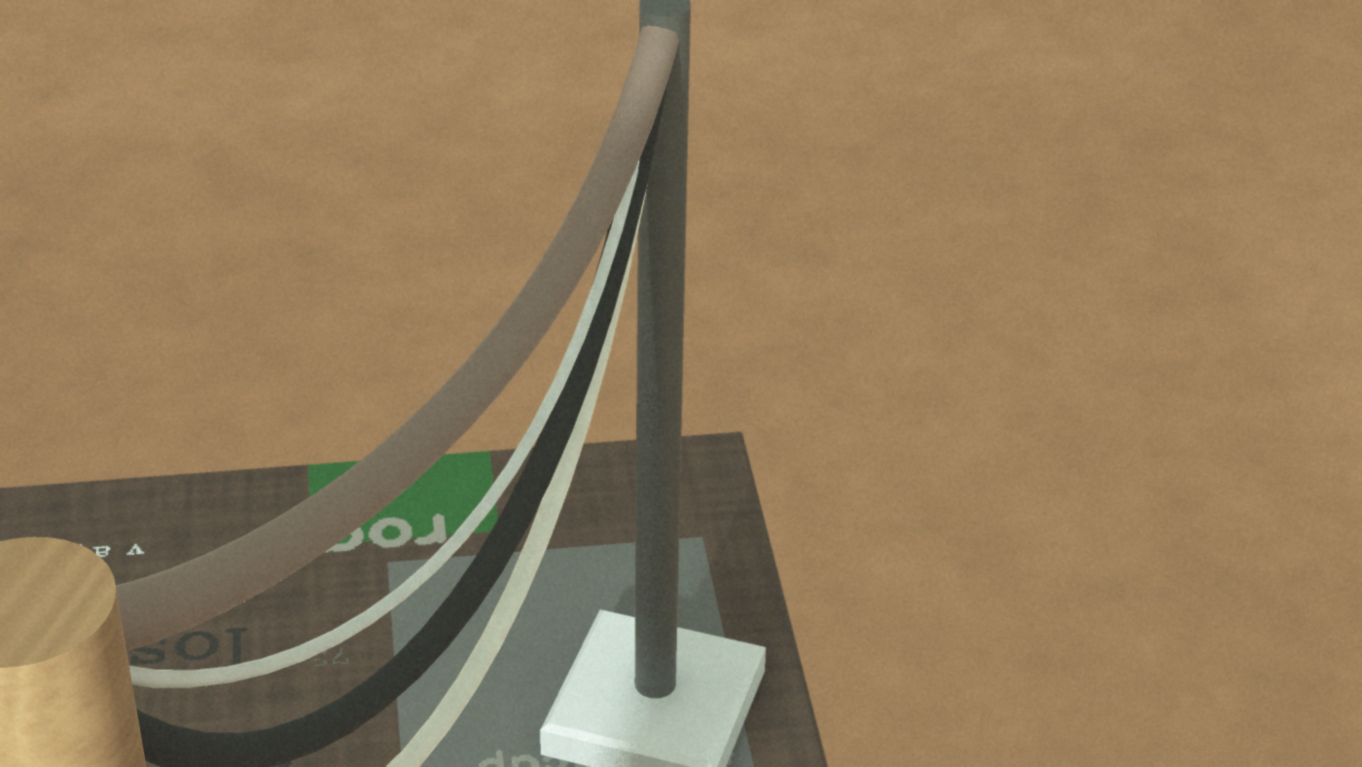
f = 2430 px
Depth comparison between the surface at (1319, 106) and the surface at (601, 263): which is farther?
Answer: The surface at (1319, 106)
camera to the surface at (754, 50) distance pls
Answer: 237.5 cm
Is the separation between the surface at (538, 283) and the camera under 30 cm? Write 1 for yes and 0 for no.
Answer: 0
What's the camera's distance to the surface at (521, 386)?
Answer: 194.6 cm
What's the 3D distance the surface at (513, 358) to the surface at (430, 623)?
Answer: 6.3 cm
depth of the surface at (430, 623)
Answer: 55.2 cm
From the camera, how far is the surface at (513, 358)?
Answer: 55.3 cm
